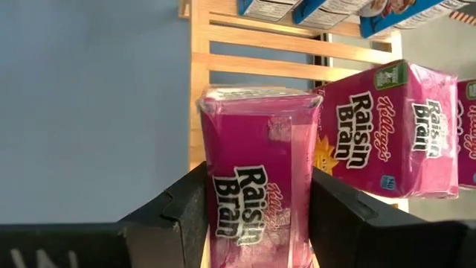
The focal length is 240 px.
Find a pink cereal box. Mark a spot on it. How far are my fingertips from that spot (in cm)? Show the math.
Where the fingertips would meet: pixel (259, 174), depth ≈ 10.9 cm
Pink cereal box: pixel (393, 134), depth ≈ 12.5 cm
Forward = object depth − fingertip depth = 12.5 − 10.9 = 1.6 cm
Right of the fingertips ≈ 7.1 cm
Down from the fingertips ≈ -1.8 cm
Straight-line distance = √(forward² + right² + down²) = √(1.6² + 7.1² + (-1.8)²) = 7.5 cm
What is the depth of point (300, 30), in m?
0.254
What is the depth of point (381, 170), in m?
0.130
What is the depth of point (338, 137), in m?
0.162
